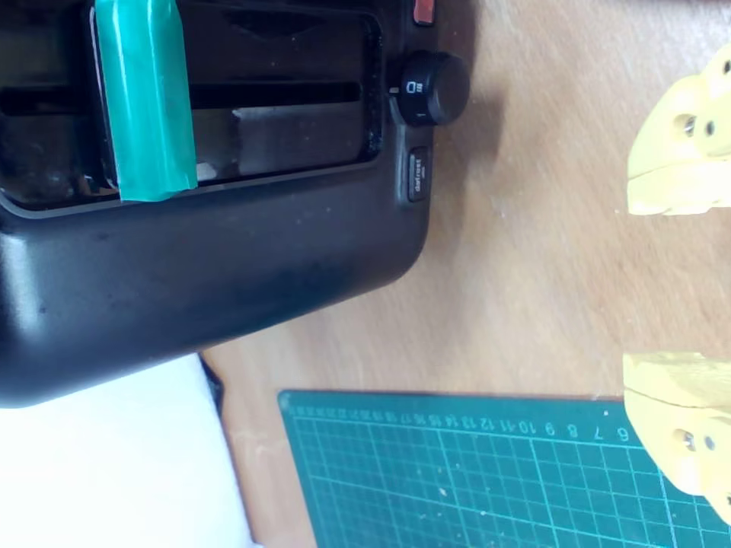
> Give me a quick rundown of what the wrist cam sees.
A black toaster sits on a wooden surface at the upper left, with a strip of green material over its top. A gridded green mat is at the bottom and something bright white is at the lower left. Two pale yellow gripper fingers come in from the right edge.
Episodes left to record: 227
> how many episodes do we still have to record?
There are 227 episodes left to record.
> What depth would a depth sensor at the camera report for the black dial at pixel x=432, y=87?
27.3 centimeters
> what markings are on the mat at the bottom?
It has a printed grid of light lines with a numbered scale along its edge.
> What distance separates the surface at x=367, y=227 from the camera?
29.1 centimeters
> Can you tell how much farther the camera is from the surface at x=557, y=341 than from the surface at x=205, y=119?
11.8 centimeters
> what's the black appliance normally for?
Toasting bread
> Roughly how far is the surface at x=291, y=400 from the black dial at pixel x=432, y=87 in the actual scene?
34.4 centimeters
